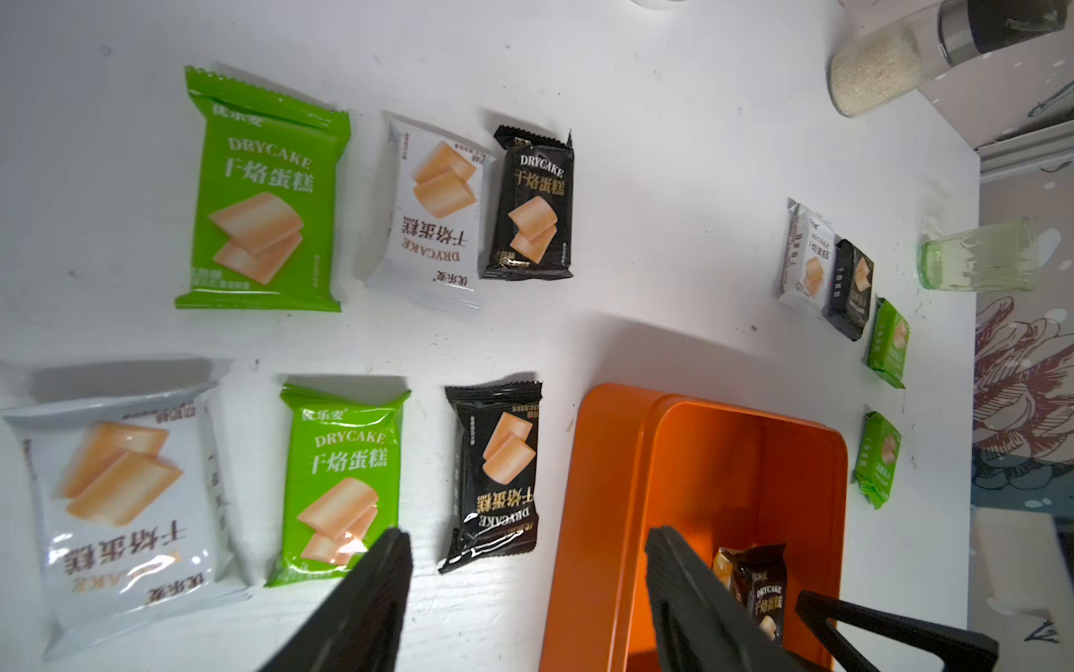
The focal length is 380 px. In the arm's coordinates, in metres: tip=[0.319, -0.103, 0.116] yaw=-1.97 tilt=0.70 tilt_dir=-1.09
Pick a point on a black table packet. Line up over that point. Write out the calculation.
Black table packet: pixel (494, 470)
Going straight down, the gripper lands at: (431, 447)
Error right in the image ≈ 0.027 m
Error up in the image ≈ -0.010 m
Image right, in the arm's axes = (cos(yaw), sin(yaw)) = (cos(-1.97), sin(-1.97)) = (-0.389, -0.921)
Image up, in the arm's axes = (-sin(yaw), cos(yaw)) = (0.921, -0.389)
Move = error right × image right + error up × image up = 0.027 × (-0.389, -0.921) + (-0.010) × (0.921, -0.389) = (-0.020, -0.021) m
Target = tip + move = (0.319, -0.103) + (-0.020, -0.021) = (0.299, -0.124) m
Length of the move = √((-0.020)² + (-0.021)²) = 0.029 m
Lined up already (within 0.02 m)? 0.029 ≥ 0.02, so no
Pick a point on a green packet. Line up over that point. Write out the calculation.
Green packet: pixel (876, 460)
Going straight down, the gripper lands at: (431, 447)
Error right in the image ≈ 0.430 m
Error up in the image ≈ -0.058 m
Image right, in the arm's axes = (cos(yaw), sin(yaw)) = (cos(-1.97), sin(-1.97)) = (-0.389, -0.921)
Image up, in the arm's axes = (-sin(yaw), cos(yaw)) = (0.921, -0.389)
Move = error right × image right + error up × image up = 0.430 × (-0.389, -0.921) + (-0.058) × (0.921, -0.389) = (-0.221, -0.373) m
Target = tip + move = (0.319, -0.103) + (-0.221, -0.373) = (0.098, -0.476) m
Length of the move = √((-0.221)² + (-0.373)²) = 0.434 m
Lined up already (within 0.02 m)? 0.434 ≥ 0.02, so no
